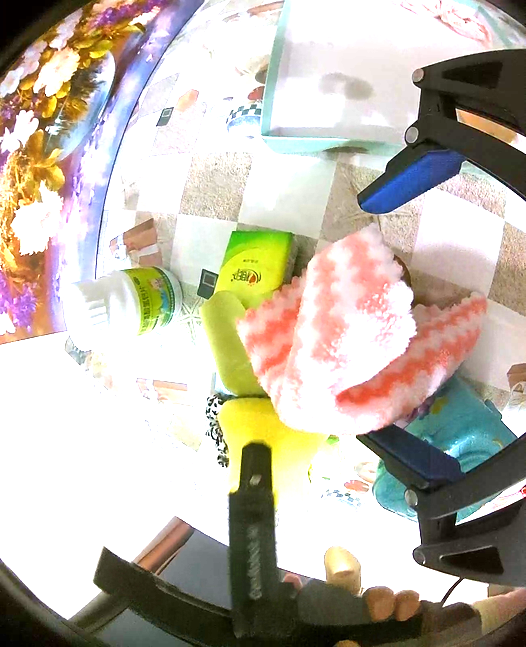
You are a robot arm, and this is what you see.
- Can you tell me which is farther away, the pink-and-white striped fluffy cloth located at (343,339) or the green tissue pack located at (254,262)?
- Of the pink-and-white striped fluffy cloth located at (343,339) and the green tissue pack located at (254,262), the one farther from the camera is the green tissue pack.
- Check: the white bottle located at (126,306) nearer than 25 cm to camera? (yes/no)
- yes
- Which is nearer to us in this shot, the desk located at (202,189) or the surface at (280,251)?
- In the depth comparison of the desk located at (202,189) and the surface at (280,251), the closer one is the surface at (280,251).
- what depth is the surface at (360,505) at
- The range from the camera to the surface at (360,505) is 20.4 cm.
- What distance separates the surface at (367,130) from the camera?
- Relative to the camera, the surface at (367,130) sits at a depth of 13.6 cm.
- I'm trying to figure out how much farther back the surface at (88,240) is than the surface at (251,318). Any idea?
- Relative to the surface at (251,318), the surface at (88,240) is further back by 9.9 cm.
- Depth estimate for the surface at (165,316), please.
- The surface at (165,316) appears at a camera distance of 20.1 cm.
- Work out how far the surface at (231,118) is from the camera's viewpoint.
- The surface at (231,118) sits 16.7 cm from the camera.
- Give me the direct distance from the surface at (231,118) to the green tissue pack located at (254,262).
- From the surface at (231,118) to the green tissue pack located at (254,262) it is 14.8 cm.
